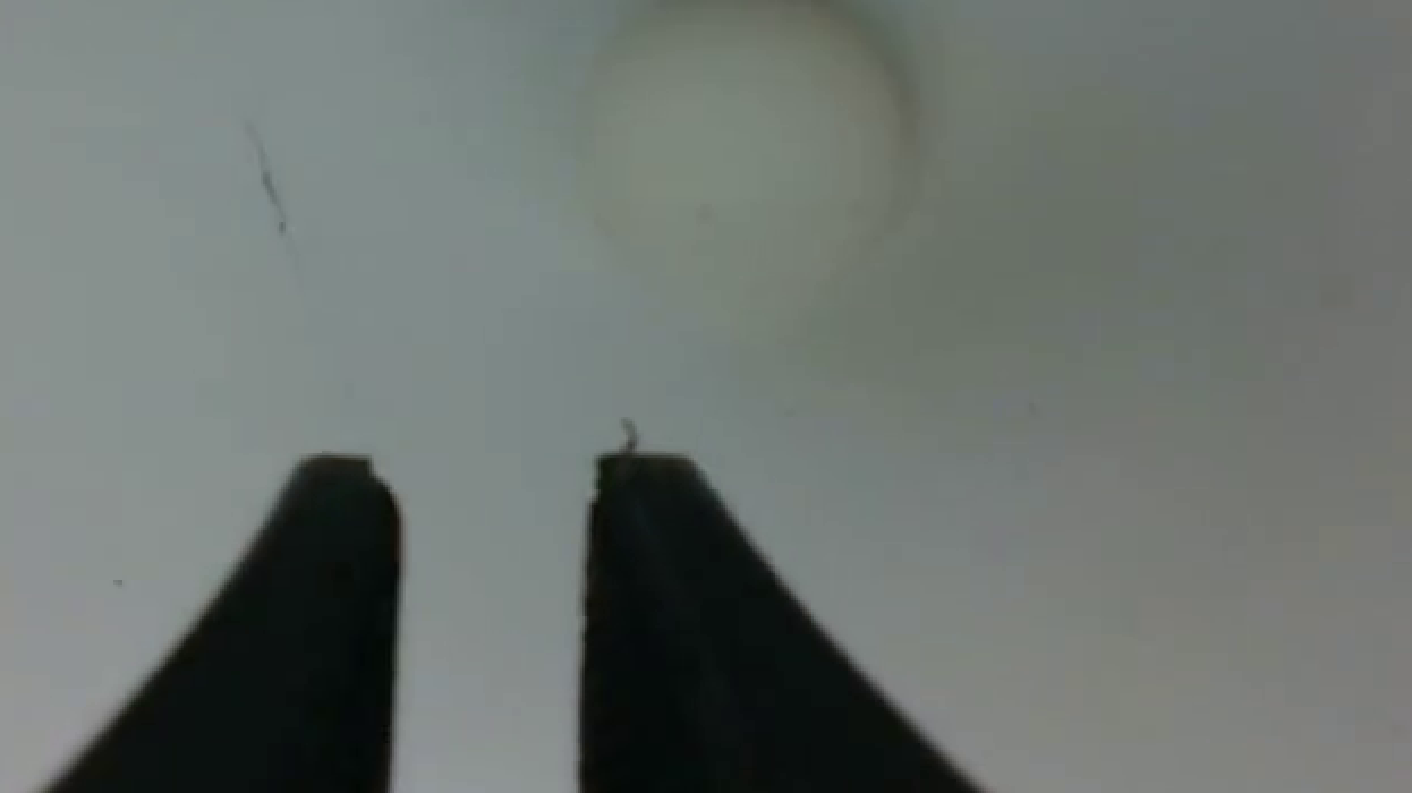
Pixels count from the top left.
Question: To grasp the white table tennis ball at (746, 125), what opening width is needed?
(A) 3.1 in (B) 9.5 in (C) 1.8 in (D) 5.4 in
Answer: (C) 1.8 in

